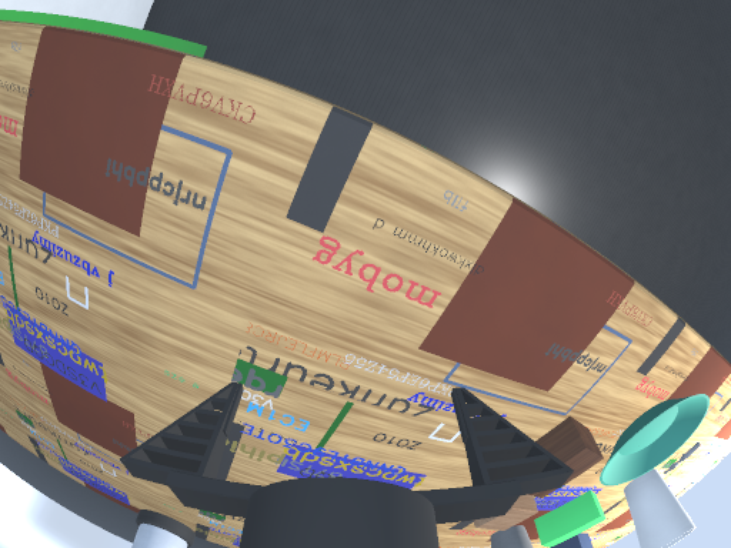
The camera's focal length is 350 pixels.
Looking through the camera, the block @ x=571, y=448 is about 21.1 cm away.
Point x=169, y=371 is at a depth of 20.6 cm.
The actual distance between the block @ x=571, y=448 and the plate @ x=654, y=438 is close to 17.6 cm.
The depth of the plate @ x=654, y=438 is 26.2 cm.
